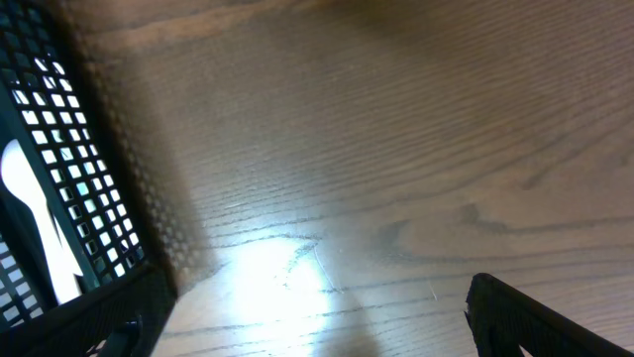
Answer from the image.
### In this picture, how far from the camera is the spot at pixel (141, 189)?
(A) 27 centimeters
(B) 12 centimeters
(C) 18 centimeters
A

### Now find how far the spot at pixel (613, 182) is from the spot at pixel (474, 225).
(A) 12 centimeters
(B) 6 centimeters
A

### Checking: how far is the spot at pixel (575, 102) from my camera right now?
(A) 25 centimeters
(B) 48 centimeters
A

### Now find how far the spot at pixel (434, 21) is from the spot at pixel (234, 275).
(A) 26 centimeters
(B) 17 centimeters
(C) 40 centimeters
A

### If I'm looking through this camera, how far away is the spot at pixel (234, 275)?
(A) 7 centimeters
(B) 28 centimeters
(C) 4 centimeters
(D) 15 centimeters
B

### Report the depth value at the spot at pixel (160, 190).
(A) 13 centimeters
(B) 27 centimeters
B

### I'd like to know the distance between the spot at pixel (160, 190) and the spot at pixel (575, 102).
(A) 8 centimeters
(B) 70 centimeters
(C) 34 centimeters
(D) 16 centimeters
C

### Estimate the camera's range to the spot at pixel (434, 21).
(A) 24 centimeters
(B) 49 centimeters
A

